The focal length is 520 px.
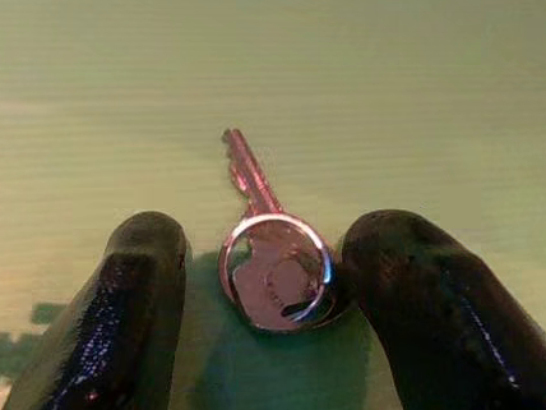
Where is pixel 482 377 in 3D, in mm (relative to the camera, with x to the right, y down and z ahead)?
(25, 20, 63)

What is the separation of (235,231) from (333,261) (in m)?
0.02

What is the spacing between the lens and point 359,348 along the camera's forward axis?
0.11 meters

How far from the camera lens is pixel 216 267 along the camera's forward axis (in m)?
0.11

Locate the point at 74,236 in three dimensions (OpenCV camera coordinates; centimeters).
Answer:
(-4.3, 0.7, 10.8)

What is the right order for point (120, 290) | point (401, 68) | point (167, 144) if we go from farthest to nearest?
point (401, 68) > point (167, 144) > point (120, 290)

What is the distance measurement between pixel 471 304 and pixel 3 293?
85 mm

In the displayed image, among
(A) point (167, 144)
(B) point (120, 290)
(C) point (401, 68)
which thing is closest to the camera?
(B) point (120, 290)

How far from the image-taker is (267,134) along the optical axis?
137mm

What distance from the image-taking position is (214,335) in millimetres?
103

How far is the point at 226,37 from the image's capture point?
0.15 metres

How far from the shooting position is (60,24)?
5.59 inches

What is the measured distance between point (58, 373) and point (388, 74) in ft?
0.44

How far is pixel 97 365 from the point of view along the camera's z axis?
0.06m

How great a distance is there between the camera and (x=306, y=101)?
5.78 inches

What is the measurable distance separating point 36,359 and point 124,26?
111 mm

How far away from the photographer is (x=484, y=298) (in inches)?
2.72

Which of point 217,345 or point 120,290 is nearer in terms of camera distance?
point 120,290

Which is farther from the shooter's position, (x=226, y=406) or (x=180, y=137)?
(x=180, y=137)

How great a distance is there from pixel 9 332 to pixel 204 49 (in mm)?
93

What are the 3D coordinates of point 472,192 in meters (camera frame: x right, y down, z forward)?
(0.053, -0.003, 0.142)
